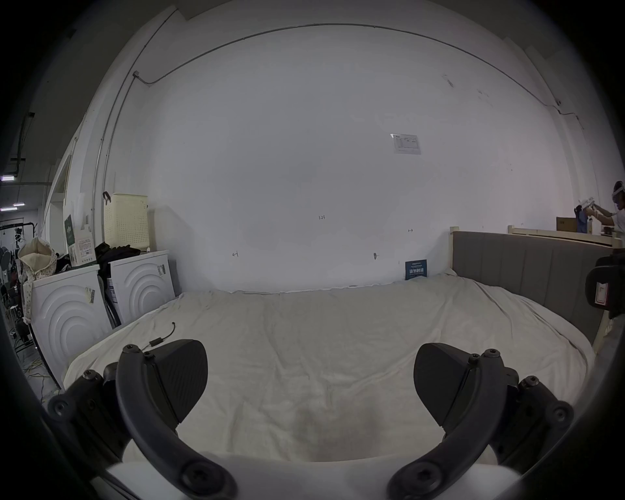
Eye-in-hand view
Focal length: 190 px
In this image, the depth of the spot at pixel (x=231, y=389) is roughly 35.7 cm.
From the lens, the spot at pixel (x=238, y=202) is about 122.9 cm away.
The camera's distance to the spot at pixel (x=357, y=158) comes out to 113.5 cm.
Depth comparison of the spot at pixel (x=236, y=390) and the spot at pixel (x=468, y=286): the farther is the spot at pixel (x=468, y=286).
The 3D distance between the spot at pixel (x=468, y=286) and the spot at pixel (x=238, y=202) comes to 154.4 cm.
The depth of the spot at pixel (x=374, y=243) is 119.7 cm.
